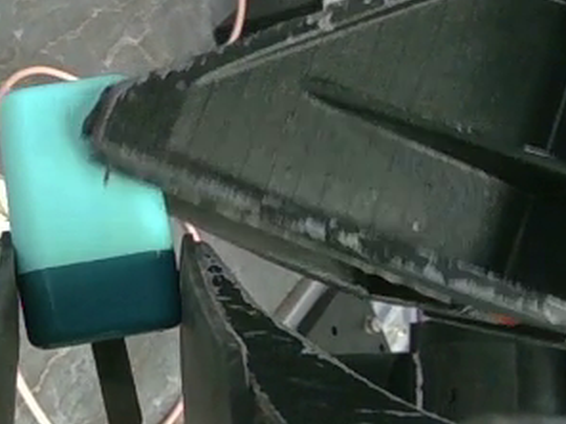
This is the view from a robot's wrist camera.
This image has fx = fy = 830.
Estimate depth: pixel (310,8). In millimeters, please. Around 456 mm.
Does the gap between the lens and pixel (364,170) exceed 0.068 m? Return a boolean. True
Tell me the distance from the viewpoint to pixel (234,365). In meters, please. The depth is 0.092 m.
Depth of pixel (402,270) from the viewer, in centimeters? The camera is 13.6 cm from pixel (402,270).
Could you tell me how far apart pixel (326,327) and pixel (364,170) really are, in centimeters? 36.8 cm
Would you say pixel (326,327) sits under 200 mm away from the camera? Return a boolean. False
